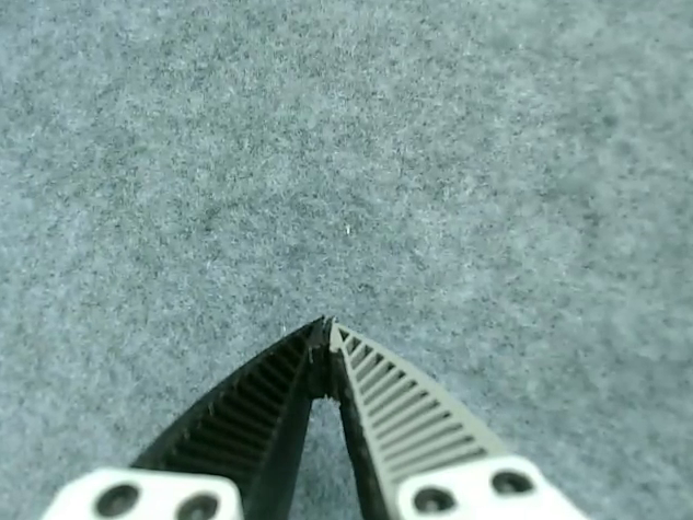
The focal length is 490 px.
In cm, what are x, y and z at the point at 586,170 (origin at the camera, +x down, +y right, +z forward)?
(-2.5, 6.6, 13.7)

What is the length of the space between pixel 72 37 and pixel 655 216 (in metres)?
0.211

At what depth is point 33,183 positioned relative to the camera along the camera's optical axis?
0.183 meters

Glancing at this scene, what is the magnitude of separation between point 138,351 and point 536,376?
0.393ft

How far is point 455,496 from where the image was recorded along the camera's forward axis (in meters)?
0.071

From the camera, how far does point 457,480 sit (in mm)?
73

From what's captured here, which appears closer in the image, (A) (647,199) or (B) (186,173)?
(A) (647,199)

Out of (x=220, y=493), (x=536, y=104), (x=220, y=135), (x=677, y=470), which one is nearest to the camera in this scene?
(x=220, y=493)

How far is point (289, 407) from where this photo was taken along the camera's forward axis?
0.099 m

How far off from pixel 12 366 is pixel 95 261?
4.6cm

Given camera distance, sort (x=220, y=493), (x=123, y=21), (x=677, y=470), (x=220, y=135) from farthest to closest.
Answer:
(x=123, y=21) > (x=220, y=135) > (x=677, y=470) > (x=220, y=493)

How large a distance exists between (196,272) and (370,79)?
8.3 centimetres

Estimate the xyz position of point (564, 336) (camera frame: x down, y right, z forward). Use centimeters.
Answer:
(2.0, 5.7, 12.9)

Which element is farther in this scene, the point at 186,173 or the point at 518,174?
the point at 186,173

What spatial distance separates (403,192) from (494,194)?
0.026 meters

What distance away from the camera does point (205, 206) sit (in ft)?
0.536

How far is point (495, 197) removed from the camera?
141 millimetres

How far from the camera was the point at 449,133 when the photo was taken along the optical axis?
148 millimetres

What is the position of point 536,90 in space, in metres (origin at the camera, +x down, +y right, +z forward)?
(-0.049, 0.055, 0.145)

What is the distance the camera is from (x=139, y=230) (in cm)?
16.8

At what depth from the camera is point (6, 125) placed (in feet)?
0.629

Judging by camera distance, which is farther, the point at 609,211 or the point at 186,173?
the point at 186,173

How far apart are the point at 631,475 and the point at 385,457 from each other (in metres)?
0.076
